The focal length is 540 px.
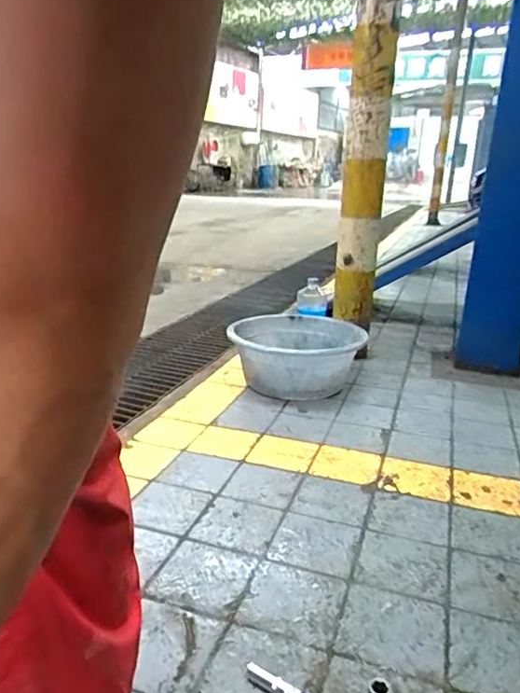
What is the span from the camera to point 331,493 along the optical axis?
1.133 metres

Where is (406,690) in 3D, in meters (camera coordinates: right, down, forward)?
(0.192, 0.449, 0.684)

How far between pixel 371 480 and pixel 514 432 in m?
0.471

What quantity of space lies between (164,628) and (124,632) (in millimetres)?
343

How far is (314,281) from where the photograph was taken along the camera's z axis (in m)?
2.114

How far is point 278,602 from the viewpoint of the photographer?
0.826 meters

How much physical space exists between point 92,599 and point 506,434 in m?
1.283

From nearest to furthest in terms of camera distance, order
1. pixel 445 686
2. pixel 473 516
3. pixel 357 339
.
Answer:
pixel 445 686 < pixel 473 516 < pixel 357 339

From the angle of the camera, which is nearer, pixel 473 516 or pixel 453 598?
pixel 453 598

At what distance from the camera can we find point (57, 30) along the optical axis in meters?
0.167

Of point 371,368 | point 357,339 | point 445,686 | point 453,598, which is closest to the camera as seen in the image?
point 445,686

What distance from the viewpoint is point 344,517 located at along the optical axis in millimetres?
1067

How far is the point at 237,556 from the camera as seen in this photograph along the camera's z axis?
0.931 m

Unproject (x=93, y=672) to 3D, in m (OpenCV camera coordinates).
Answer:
(-0.142, 0.279, 0.440)

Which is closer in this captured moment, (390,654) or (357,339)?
(390,654)

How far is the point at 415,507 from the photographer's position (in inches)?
42.50

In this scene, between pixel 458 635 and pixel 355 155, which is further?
pixel 355 155

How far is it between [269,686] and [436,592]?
1.085 ft

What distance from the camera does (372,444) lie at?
1.383m

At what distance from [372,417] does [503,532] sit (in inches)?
22.44

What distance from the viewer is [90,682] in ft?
1.449

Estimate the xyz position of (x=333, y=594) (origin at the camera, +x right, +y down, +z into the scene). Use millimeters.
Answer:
(118, 399, 847)

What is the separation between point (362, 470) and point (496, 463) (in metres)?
0.332
